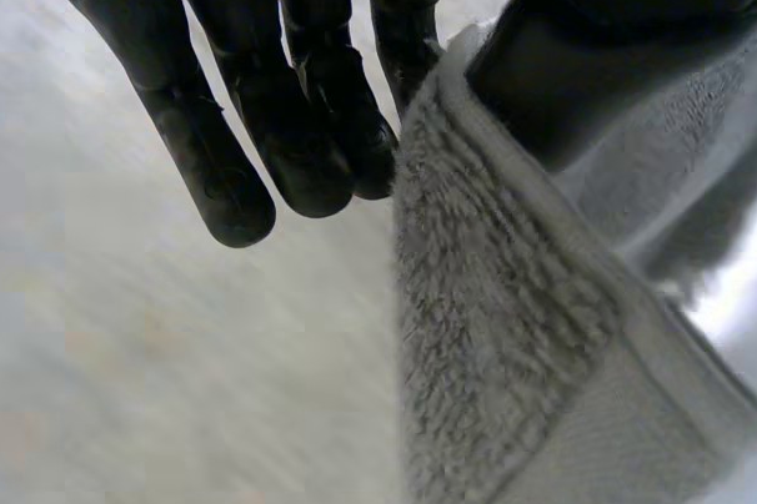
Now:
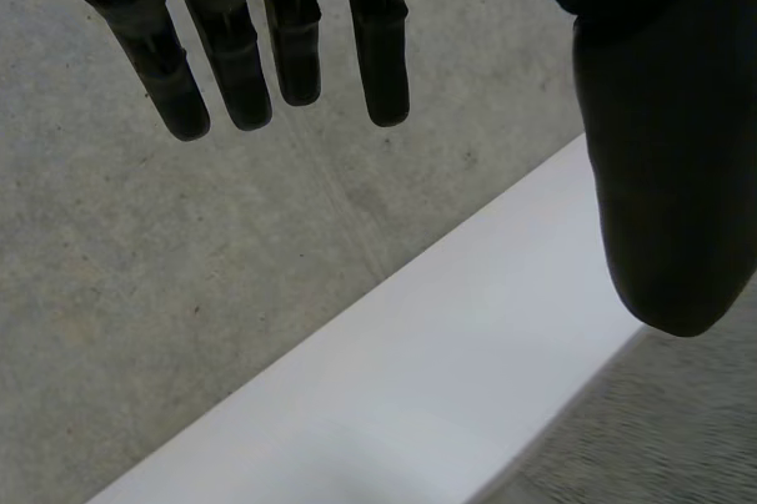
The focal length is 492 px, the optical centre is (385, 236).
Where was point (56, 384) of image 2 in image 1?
out of view
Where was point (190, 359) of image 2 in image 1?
out of view
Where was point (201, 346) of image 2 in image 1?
out of view
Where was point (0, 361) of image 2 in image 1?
out of view
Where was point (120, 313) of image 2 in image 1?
out of view
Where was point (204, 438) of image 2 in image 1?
out of view
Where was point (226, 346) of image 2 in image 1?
out of view
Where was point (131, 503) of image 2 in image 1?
out of view
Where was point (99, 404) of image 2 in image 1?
out of view
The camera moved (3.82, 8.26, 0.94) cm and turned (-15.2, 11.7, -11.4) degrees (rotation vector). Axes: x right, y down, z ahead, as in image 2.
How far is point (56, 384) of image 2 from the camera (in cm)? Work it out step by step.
In image 1: out of view, so can't triangulate
Depth ≈ 45.8 cm
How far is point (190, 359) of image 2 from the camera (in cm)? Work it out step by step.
In image 1: out of view, so can't triangulate
Depth ≈ 51.8 cm
